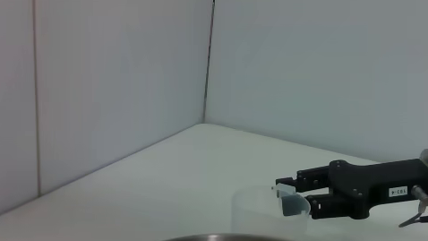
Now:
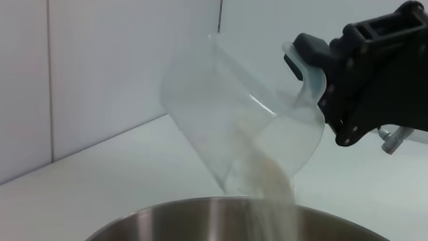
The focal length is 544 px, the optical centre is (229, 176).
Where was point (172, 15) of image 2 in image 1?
[165, 45]
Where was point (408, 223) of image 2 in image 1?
out of view
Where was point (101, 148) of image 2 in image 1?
[92, 179]
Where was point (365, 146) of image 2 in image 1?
hidden
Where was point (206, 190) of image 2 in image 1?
[200, 223]
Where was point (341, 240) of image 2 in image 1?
out of view
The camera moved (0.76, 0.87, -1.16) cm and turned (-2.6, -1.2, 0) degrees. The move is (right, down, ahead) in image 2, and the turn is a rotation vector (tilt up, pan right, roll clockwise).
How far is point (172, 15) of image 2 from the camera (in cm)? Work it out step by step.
In image 1: (165, 45)
Lens distortion: small
With the camera's turn undone = (165, 45) rotated by (2.6, 1.2, 0) degrees = (176, 19)
Parallax in x = 176 − 172 = 4 px, too small to triangulate
Estimated depth ≈ 79.8 cm
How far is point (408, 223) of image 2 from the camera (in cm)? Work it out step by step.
In image 1: out of view, so can't triangulate
Estimated depth ≈ 59.5 cm
